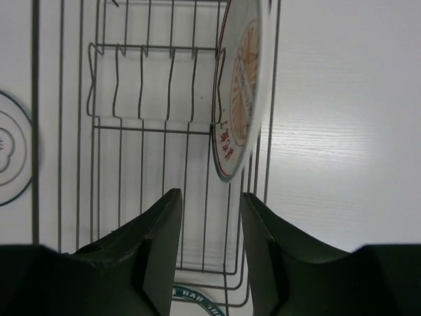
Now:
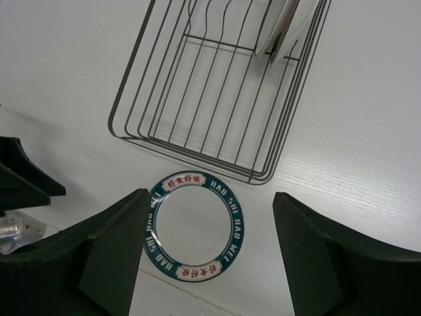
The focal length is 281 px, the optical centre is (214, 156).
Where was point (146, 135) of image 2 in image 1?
hidden
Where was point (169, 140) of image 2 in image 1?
hidden
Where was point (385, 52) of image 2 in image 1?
[339, 98]
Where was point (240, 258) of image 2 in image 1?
out of view
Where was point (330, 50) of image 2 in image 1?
[278, 107]
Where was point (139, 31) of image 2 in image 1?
[32, 122]
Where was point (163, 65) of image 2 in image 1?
[80, 162]
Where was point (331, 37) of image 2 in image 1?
[275, 90]
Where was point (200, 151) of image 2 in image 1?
hidden
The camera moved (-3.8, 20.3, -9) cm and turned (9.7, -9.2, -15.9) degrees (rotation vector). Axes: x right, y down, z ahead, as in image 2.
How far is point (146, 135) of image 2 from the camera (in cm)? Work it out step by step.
Match in image 1: hidden, so can't triangulate
Depth ≈ 50.9 cm
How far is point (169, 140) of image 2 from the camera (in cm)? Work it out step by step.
Match in image 1: hidden, so can't triangulate
Depth ≈ 49.5 cm
